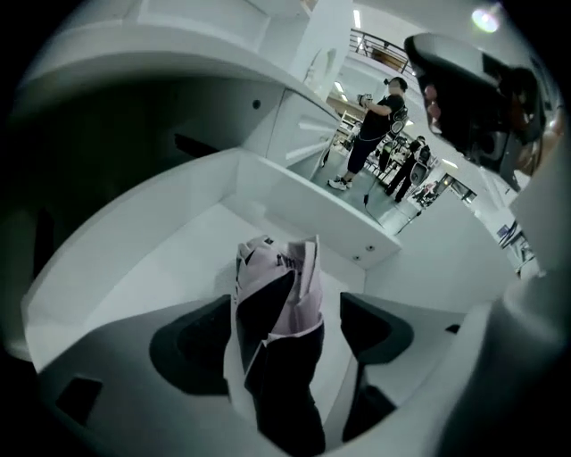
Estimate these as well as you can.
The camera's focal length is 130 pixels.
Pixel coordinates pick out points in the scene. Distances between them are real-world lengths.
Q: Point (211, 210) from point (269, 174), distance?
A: 10.8 centimetres
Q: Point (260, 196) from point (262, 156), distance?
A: 6.7 centimetres
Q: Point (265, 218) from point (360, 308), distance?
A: 18.3 centimetres
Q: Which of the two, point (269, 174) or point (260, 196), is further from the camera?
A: point (260, 196)
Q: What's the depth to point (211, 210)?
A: 19.6 centimetres
